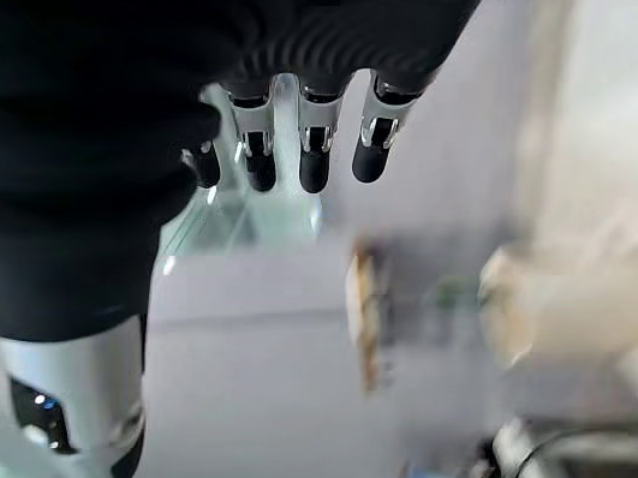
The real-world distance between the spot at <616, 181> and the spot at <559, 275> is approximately 10.1 centimeters.
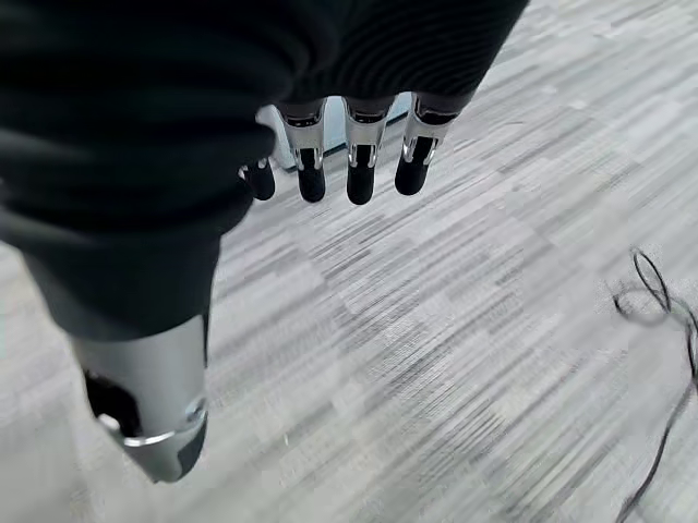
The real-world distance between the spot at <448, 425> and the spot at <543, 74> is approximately 111.1 centimeters.
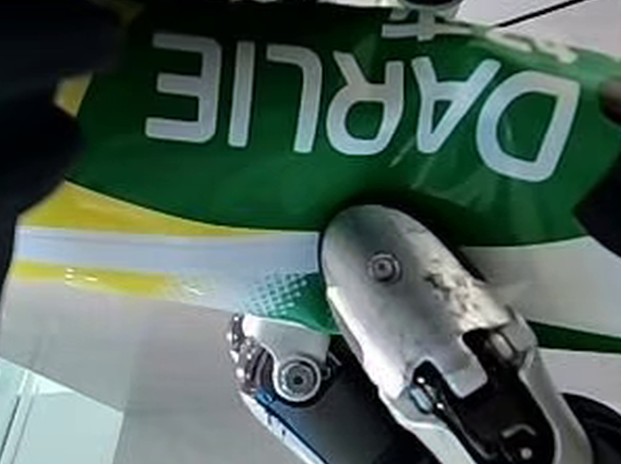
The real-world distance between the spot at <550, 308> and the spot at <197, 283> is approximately 6.6 centimeters.
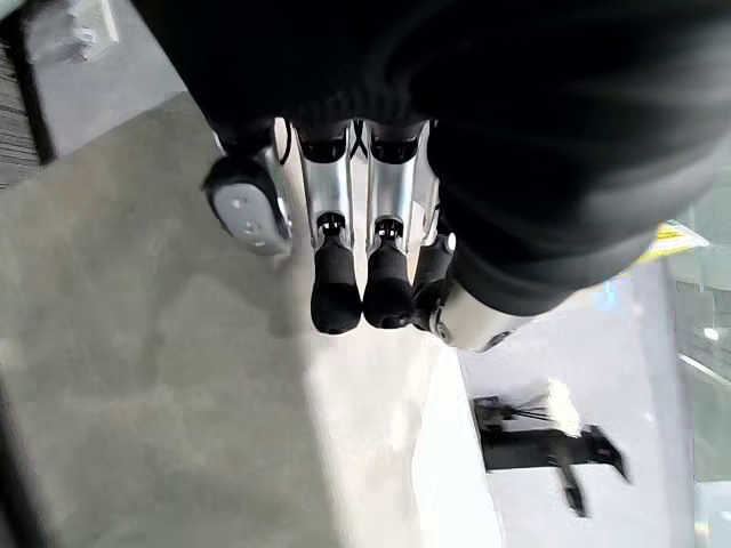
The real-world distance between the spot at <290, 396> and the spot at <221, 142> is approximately 8.3 centimeters.
